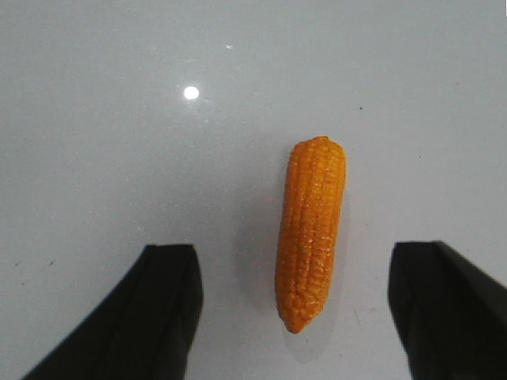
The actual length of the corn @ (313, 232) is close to 13.7 centimetres.
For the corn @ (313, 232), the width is 3.9 centimetres.
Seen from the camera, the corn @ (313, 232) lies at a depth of 29.6 centimetres.
